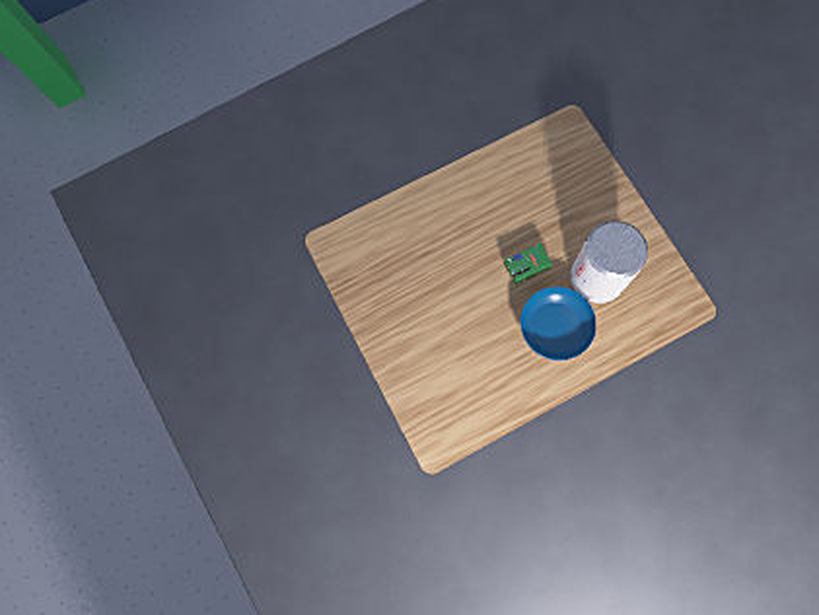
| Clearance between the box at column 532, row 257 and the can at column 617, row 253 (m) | 0.027 |
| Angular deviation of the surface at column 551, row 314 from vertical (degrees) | 89 |
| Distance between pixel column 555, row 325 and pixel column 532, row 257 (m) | 0.096 |
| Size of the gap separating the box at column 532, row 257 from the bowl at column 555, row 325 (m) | 0.028 |
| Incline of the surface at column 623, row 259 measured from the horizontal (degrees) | 0 |
